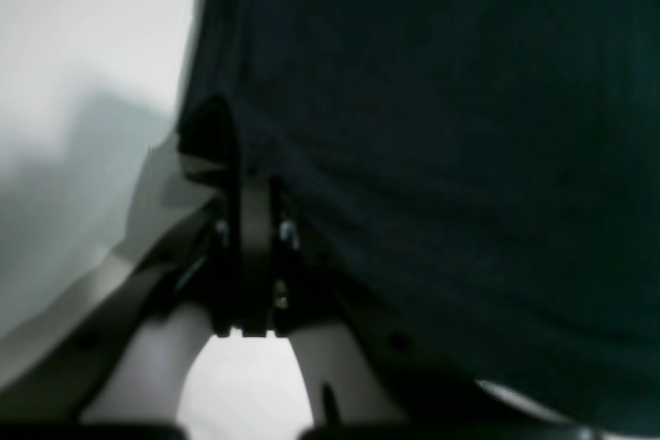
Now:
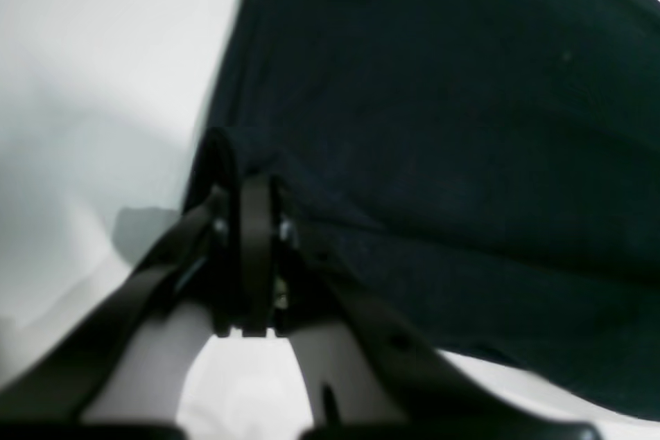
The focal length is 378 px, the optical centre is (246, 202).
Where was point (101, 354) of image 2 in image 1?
on the gripper
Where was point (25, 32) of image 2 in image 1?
out of view
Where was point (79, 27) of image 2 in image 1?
out of view
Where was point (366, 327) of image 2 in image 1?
on the gripper
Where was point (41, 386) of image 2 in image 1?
on the gripper
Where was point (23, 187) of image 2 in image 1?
out of view
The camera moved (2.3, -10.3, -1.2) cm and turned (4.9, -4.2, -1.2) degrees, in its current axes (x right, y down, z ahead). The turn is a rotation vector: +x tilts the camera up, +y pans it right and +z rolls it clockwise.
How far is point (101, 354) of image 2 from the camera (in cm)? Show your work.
Match in image 1: it moves with the camera, so can't triangulate
Depth by eye ≈ 5.8 cm
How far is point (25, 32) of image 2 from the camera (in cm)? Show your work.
Match in image 1: out of view, so can't triangulate
Depth by eye ≈ 19.2 cm
